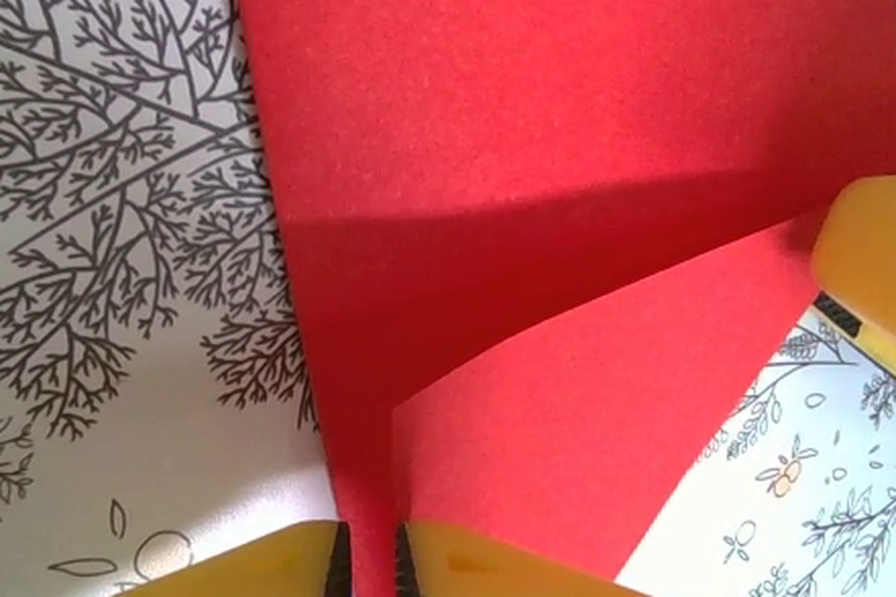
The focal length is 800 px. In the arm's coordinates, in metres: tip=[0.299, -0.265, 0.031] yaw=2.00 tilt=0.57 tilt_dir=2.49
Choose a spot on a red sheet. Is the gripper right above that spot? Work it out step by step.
Red sheet: pixel (571, 19)
Going straight down, the gripper lands at: (311, 495)
Error right in the picture: about 0.041 m
Error up in the picture: about 0.063 m
Picture right, in the arm's axes = (cos(yaw), sin(yaw)) = (cos(2.00), sin(2.00)) = (-0.416, 0.909)
Picture up, in the arm's axes = (-sin(yaw), cos(yaw)) = (-0.909, -0.416)
Move = error right * picture right + error up * picture up = 0.041 * (-0.416, 0.909) + 0.063 * (-0.909, -0.416) = (-0.074, 0.011) m
Target = tip + move = (0.299, -0.265) + (-0.074, 0.011) = (0.225, -0.254) m
Distance to move = sqrt((-0.074)^2 + 0.011^2) = 0.075 m
Lined up (within 0.02 m)? 0.075 >= 0.02, so no
